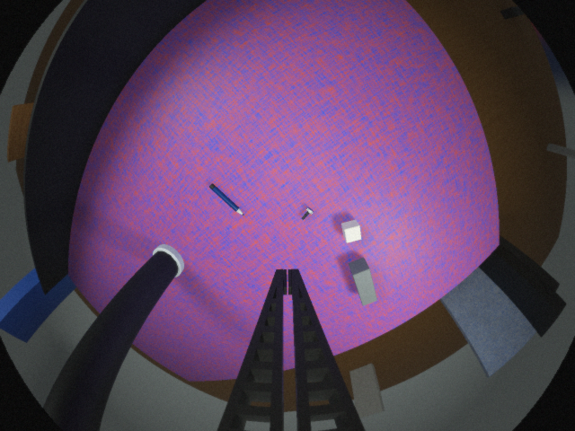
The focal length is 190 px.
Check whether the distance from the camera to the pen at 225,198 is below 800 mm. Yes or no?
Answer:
yes
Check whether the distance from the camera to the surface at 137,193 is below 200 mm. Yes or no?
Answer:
no
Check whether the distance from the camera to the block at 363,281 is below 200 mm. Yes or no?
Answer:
no
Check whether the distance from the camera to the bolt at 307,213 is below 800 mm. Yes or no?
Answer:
yes
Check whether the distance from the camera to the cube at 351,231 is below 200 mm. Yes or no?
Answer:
no
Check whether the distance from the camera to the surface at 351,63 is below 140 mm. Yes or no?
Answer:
no
